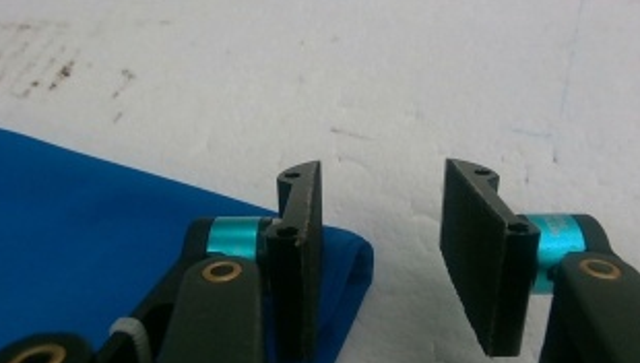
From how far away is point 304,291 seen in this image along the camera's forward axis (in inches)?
2.99

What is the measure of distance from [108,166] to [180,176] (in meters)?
0.025

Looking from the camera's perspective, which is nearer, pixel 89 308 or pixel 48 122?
pixel 89 308

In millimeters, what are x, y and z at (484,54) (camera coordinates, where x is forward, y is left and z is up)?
(148, -55, 42)

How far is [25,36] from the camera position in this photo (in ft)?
0.706

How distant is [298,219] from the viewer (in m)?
0.080

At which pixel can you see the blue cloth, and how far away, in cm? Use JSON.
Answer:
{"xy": [36, 223], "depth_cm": 14.7}

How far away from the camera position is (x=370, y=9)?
0.567 feet

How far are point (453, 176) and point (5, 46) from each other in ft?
0.718

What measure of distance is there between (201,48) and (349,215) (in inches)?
3.92

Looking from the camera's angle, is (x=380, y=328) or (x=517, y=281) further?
(x=380, y=328)

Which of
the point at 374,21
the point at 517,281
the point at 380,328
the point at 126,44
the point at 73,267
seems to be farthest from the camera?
the point at 126,44

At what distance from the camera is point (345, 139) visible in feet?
0.467

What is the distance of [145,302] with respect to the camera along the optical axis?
7.0cm

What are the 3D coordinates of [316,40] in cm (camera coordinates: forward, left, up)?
(17.0, 0.1, 5.3)

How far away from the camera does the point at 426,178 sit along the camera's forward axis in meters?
0.128

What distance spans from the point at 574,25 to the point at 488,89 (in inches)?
1.55

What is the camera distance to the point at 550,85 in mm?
136
